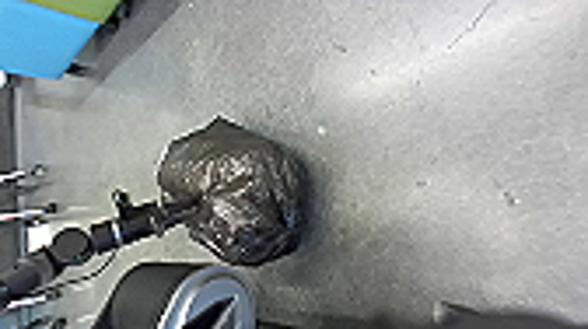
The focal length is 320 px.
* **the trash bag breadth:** 233 mm
